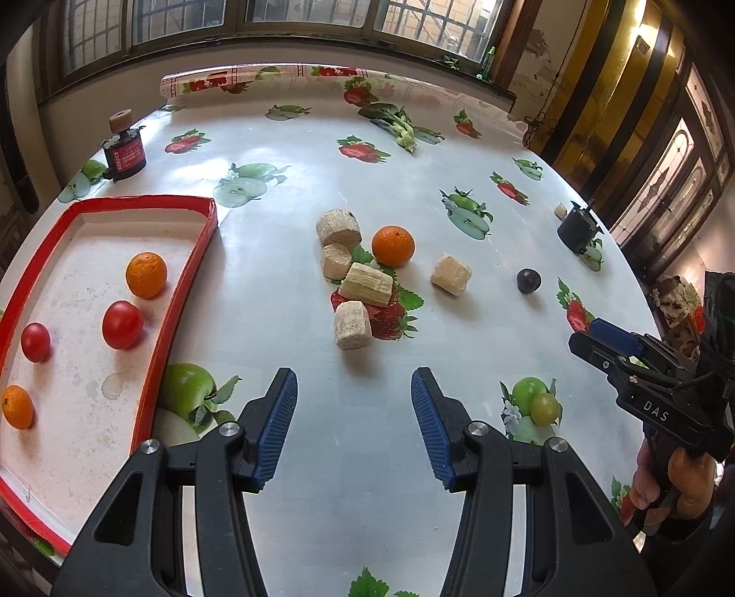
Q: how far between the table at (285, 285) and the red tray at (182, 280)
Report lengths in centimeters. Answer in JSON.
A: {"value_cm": 7.9}
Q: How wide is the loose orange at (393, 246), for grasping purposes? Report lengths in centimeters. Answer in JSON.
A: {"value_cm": 3.6}
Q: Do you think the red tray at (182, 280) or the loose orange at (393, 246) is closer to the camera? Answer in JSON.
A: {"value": "red tray"}
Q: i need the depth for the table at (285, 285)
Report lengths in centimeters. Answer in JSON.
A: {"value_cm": 21.4}
